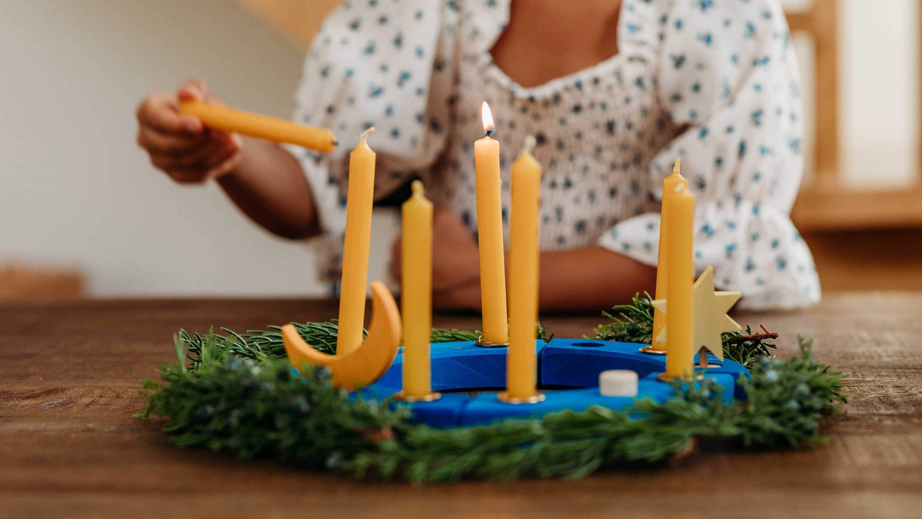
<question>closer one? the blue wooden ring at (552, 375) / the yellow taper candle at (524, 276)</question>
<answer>the yellow taper candle</answer>
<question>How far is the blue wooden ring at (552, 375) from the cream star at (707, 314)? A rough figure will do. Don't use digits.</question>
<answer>one hundred thirty-one millimetres</answer>
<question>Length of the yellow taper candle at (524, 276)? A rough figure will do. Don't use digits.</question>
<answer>one hundred twenty-eight millimetres</answer>
